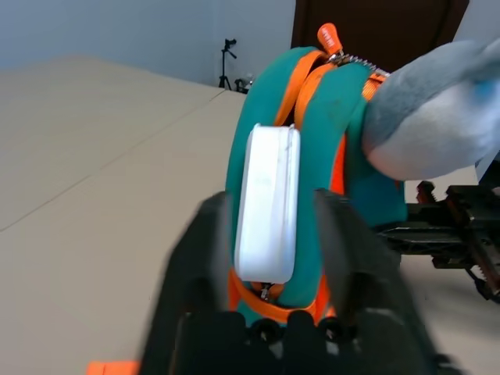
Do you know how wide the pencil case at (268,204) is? 0.027m
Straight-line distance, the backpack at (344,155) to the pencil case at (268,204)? 0.077m
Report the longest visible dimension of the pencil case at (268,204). 0.087m
